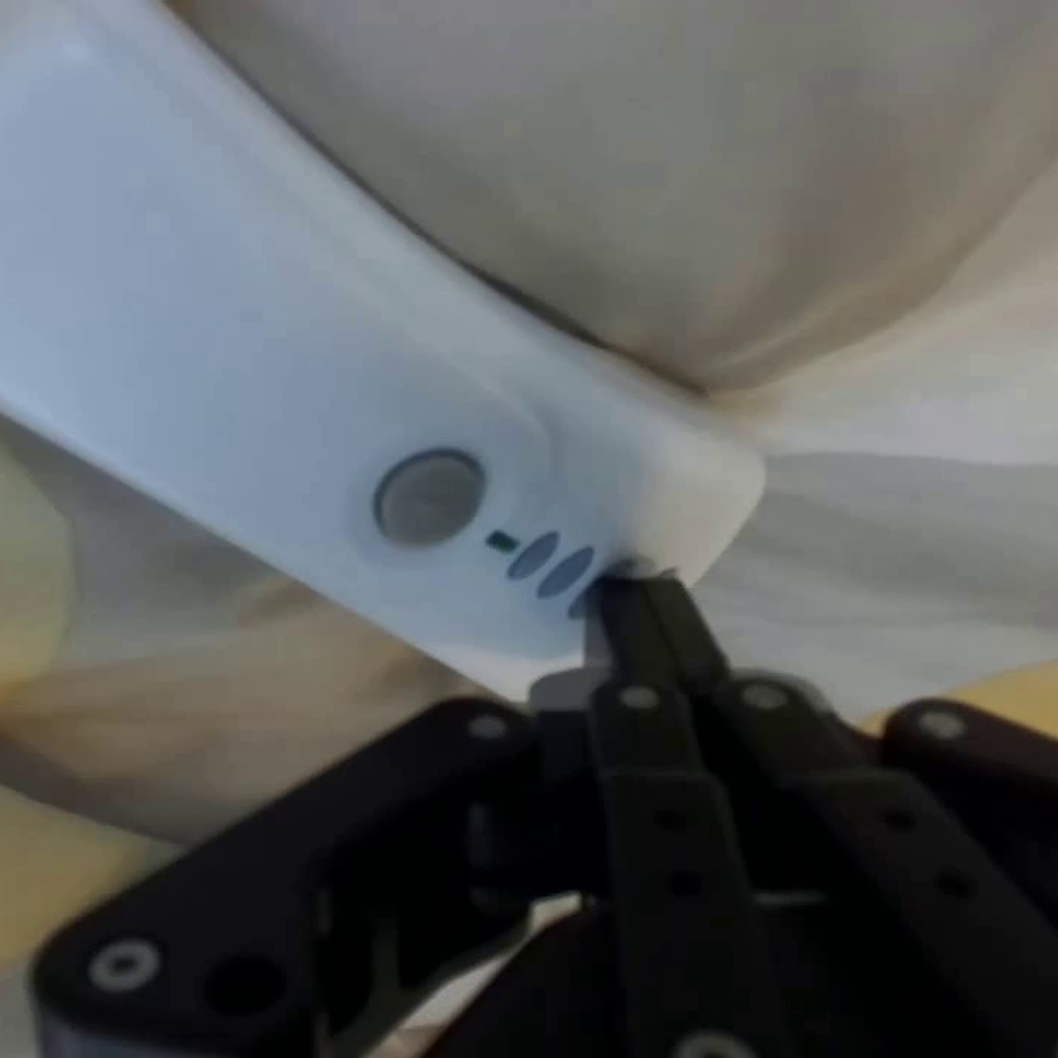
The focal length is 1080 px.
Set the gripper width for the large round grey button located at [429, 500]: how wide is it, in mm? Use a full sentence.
To grasp the large round grey button located at [429, 500], the gripper must open about 15 mm.
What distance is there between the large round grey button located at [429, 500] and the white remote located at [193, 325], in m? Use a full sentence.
The segment joining the large round grey button located at [429, 500] and the white remote located at [193, 325] has a length of 0.036 m.
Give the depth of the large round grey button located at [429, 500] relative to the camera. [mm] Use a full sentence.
The camera sees the large round grey button located at [429, 500] at a depth of 133 mm.
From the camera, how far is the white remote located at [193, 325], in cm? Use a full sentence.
The range from the camera to the white remote located at [193, 325] is 11.3 cm.
